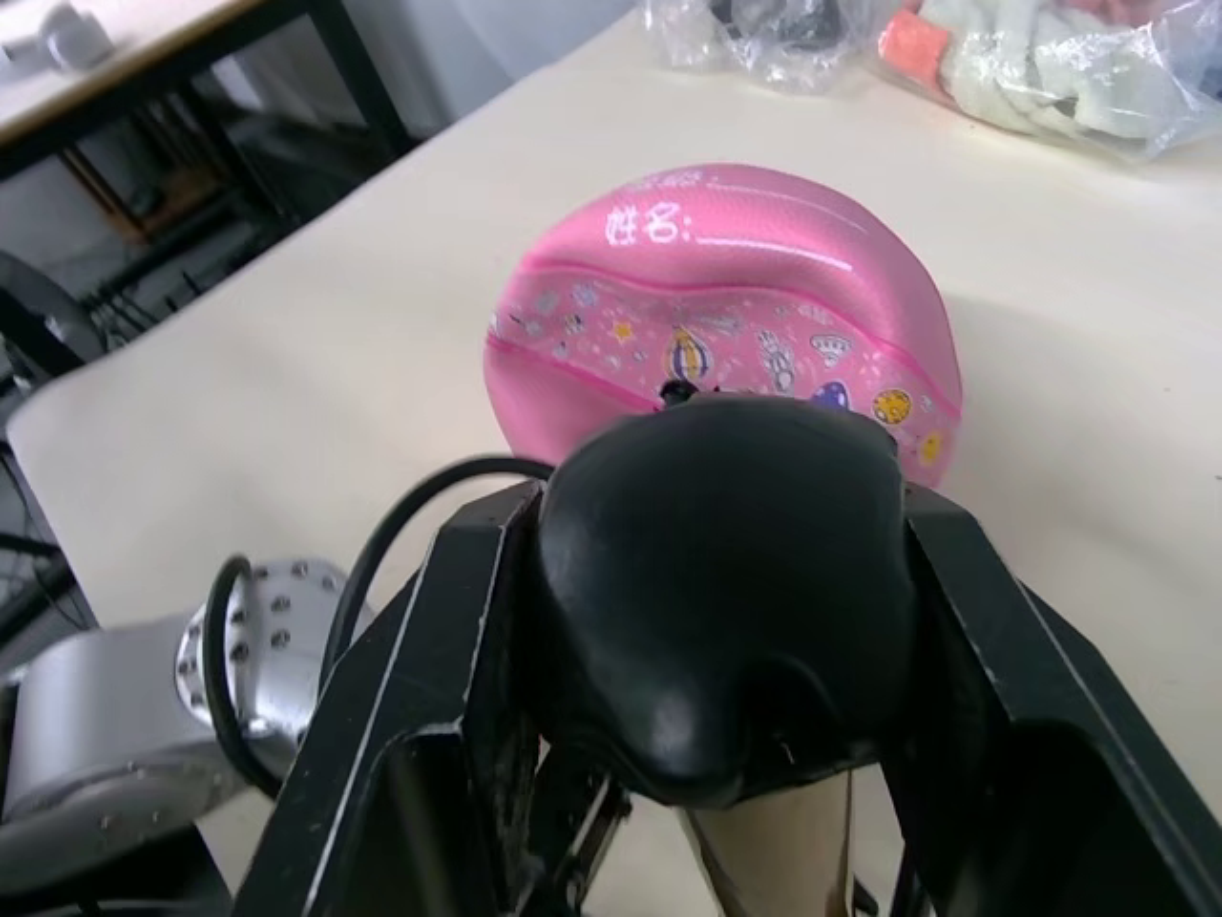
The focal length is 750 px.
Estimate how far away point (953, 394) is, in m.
0.239
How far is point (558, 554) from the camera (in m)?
0.068
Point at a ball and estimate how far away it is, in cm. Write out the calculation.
Position in the image: (728, 306)
Opposite edges: (496, 303), (950, 333)
Size in the image = √((950 - 496)² + (333 - 303)²) = 455 px
Real size ≈ 16.4 cm
Distance from the camera = focal length · real size / size in the image = 750 · 16.4 / 455 = 27.0 cm
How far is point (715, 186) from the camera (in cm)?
24.8
